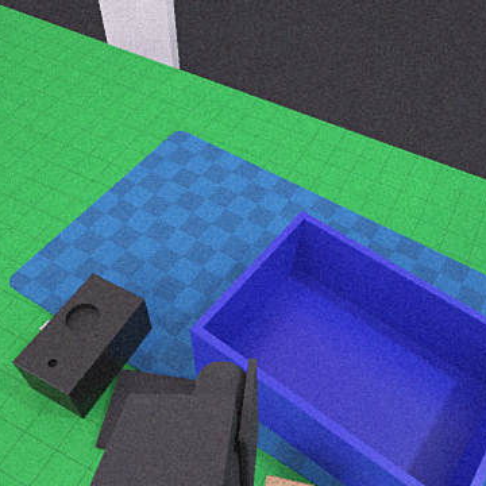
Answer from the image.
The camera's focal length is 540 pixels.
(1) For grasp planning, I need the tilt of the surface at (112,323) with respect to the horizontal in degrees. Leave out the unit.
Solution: 1
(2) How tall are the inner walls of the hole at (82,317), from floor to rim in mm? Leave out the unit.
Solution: 7
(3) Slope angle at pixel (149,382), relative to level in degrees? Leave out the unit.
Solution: 0
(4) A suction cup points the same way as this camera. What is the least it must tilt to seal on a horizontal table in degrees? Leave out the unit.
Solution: 37
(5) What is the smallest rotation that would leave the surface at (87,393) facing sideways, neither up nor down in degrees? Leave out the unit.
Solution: 0
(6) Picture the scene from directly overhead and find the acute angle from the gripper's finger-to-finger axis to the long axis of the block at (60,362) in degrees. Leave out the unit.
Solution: 64
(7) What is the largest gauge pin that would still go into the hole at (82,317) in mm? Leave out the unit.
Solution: 26
